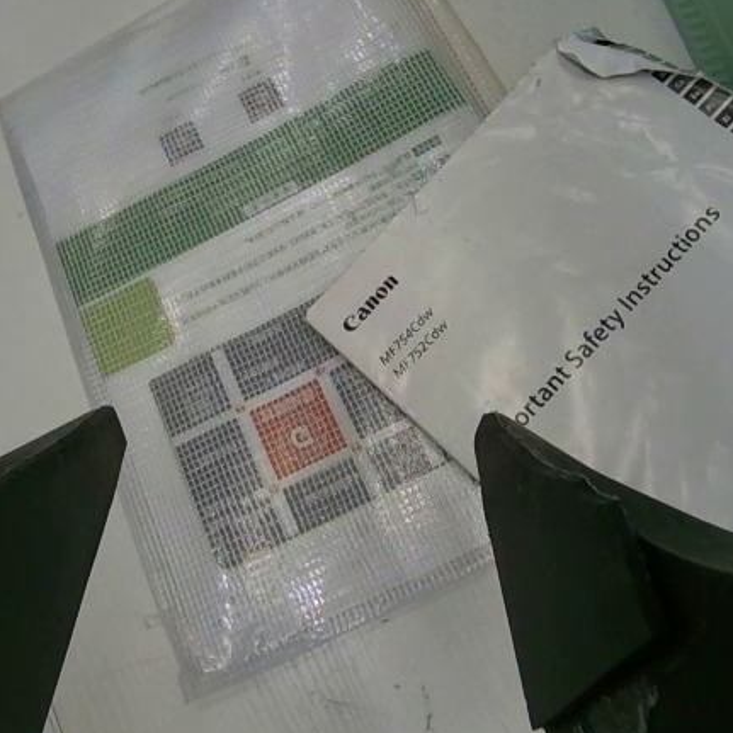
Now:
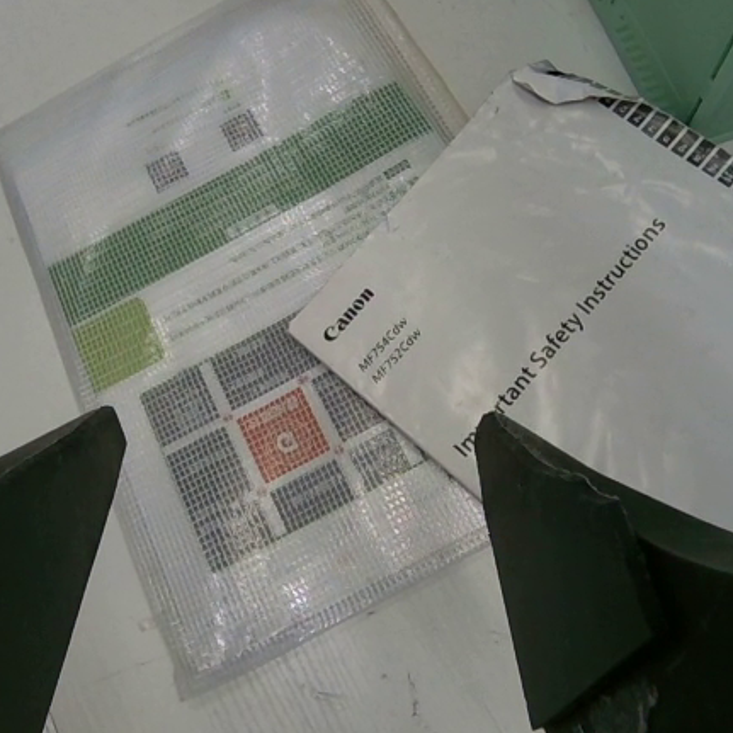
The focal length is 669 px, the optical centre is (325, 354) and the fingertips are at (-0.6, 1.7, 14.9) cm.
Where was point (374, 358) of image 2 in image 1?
[396, 351]
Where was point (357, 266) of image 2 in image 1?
[381, 251]
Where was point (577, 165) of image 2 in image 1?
[624, 146]
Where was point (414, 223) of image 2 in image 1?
[443, 206]
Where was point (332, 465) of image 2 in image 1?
[349, 463]
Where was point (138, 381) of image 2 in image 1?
[147, 367]
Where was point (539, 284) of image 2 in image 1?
[578, 276]
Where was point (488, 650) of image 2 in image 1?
[507, 662]
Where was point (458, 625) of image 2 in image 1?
[477, 636]
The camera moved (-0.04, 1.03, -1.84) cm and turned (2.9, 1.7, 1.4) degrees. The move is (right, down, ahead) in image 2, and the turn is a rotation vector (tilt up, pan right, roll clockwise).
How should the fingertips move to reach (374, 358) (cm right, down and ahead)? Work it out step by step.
Match in image 1: (396, 351)
Lens distortion: small
Corrected for the turn = (396, 351) rotated by (-2.9, -1.7, -1.4) degrees = (376, 383)
Parallax in y = 383 − 358 = 25 px
Pixels from centre = 383 − 354 = 29 px
Depth = (focal length × move down − pixels from centre × move ahead) / parallax = (669 × 1.03 − 29 × (-1.84)) / 25 = (689.07 − (-53.36)) / 25 = 742.43 / 25 = 29.7 cm
Right of the camera = (x − centre x) × depth / focal length = (374 − 325) × 29.7 / 669 = 2.2 cm
Down from the camera = (y − centre y) × depth / focal length = (358 − 354) × 29.7 / 669 = 0.2 cm
Offset = (right, down, depth) − fingertips = (2.2, 0.2, 29.7) − (-0.6, 1.7, 14.9) = (2.8, -1.5, 14.8) cm
Between the fingers? no
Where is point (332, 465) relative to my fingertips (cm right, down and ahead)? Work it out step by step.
Match in image 1: (349, 463)
Lens distortion: small
Corrected for the turn = (349, 463) rotated by (-2.9, -1.7, -1.4) degrees = (332, 498)
Parallax in y = 498 − 465 = 33 px
Pixels from centre = 498 − 354 = 144 px
Depth = (focal length × move down − pixels from centre × move ahead) / parallax = (669 × 1.03 − 144 × (-1.84)) / 33 = (689.07 − (-264.96)) / 33 = 954.03 / 33 = 28.9 cm
Right of the camera = (x − centre x) × depth / focal length = (332 − 325) × 28.9 / 669 = 0.3 cm
Down from the camera = (y − centre y) × depth / focal length = (465 − 354) × 28.9 / 669 = 4.8 cm
Offset = (right, down, depth) − fingertips = (0.3, 4.8, 28.9) − (-0.6, 1.7, 14.9) = (0.9, 3.1, 14.0) cm
Between the fingers? no
